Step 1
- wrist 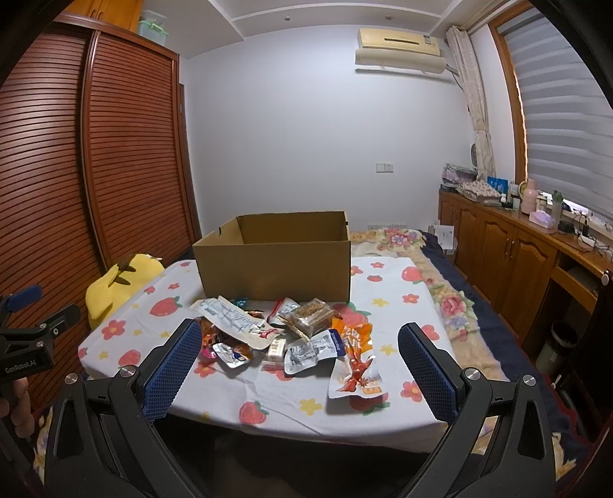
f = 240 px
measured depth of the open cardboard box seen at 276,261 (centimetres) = 43
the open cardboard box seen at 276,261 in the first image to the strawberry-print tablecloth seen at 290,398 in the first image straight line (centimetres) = 24
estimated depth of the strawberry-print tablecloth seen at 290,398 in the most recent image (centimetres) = 25
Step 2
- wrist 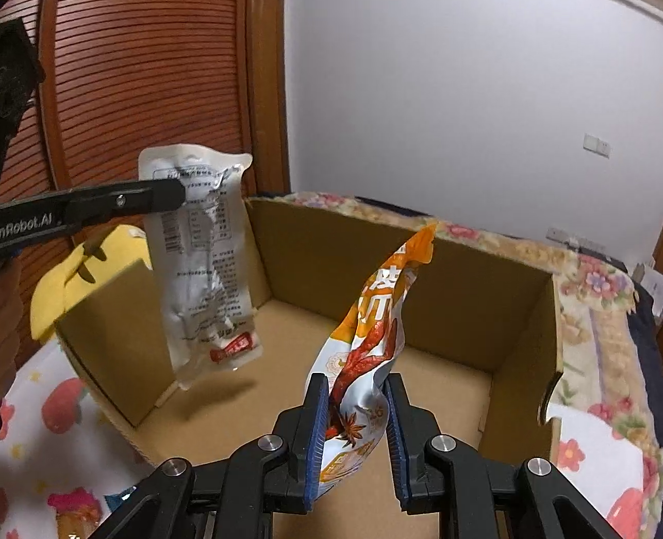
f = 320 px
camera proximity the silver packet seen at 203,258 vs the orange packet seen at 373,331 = orange packet
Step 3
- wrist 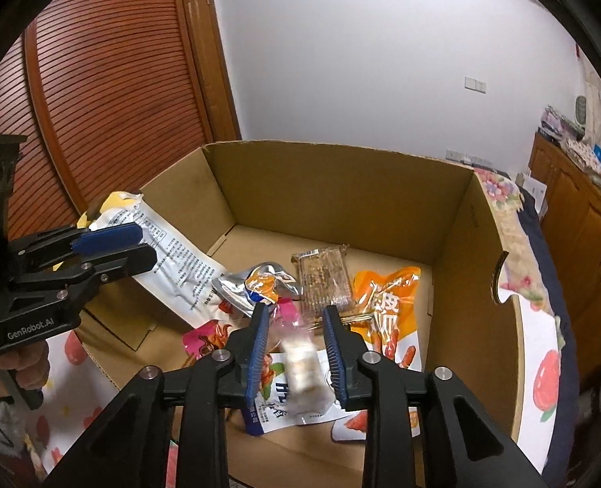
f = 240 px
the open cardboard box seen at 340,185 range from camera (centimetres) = 24
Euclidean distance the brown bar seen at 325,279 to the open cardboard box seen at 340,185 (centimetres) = 10
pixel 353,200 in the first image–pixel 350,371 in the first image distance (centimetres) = 214
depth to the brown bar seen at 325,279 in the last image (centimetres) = 22
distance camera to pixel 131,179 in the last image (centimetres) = 71
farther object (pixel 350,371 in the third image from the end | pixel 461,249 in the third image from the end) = pixel 461,249 in the third image from the end
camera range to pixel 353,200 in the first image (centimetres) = 224
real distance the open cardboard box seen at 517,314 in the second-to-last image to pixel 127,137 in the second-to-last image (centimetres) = 95
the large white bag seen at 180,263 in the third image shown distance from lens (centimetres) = 20
